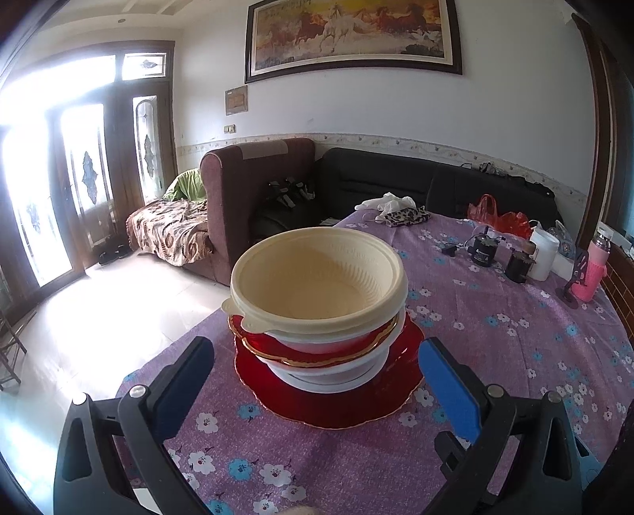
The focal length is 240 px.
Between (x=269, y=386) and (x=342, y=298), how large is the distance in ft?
0.356

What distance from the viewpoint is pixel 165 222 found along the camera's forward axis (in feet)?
5.612

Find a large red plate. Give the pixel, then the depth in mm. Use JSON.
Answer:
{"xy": [329, 408], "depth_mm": 182}

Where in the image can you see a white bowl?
(329, 376)

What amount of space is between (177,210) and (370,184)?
1687 millimetres

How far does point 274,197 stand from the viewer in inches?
57.32

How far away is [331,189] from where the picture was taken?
1684mm

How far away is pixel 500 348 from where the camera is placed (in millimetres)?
269

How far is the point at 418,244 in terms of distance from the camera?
548 mm

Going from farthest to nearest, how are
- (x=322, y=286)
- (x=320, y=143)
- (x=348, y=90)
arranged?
(x=320, y=143) > (x=348, y=90) > (x=322, y=286)

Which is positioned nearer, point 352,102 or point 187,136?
point 352,102

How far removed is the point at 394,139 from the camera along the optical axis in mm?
1585

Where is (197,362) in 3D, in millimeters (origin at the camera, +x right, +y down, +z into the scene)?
(-50, 40, 89)

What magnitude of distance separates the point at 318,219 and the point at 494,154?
1395 millimetres

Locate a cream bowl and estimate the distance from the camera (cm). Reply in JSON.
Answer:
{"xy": [317, 277], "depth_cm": 25.5}

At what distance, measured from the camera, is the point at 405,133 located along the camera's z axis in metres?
1.522

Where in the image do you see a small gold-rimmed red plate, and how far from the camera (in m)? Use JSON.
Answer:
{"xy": [317, 359], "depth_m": 0.171}

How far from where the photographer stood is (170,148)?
252.5 cm

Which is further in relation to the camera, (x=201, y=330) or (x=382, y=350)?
(x=201, y=330)

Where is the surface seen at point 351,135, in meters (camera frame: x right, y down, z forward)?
(0.274, -1.040, 1.718)

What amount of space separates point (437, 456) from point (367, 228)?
532 millimetres
